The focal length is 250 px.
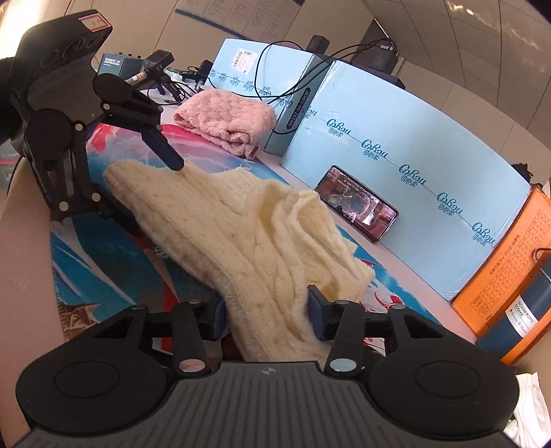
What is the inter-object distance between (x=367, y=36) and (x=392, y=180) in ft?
11.796

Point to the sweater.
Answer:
(262, 241)

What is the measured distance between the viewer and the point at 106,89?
0.603ft

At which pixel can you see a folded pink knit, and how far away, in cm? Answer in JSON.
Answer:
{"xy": [227, 117], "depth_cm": 48.9}

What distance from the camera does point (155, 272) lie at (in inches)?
6.84

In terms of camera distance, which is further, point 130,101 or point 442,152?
point 442,152

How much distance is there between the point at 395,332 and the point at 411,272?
420 millimetres

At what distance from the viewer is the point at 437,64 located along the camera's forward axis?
8.631 ft

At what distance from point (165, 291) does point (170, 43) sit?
2299 millimetres

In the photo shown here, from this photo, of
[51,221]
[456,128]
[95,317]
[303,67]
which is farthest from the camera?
[303,67]

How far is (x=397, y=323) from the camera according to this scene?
0.247ft

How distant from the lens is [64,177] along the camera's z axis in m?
0.137

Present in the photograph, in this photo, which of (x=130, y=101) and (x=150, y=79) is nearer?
(x=130, y=101)

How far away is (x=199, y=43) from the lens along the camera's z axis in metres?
1.782

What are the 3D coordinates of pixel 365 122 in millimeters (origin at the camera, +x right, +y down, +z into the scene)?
(191, -205, 439)

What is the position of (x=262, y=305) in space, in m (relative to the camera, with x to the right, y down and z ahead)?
(-0.002, 0.036, 0.119)

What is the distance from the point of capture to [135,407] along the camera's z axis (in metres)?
0.037

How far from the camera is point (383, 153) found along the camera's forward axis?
43.0 cm

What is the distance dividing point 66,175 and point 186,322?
5.85 inches
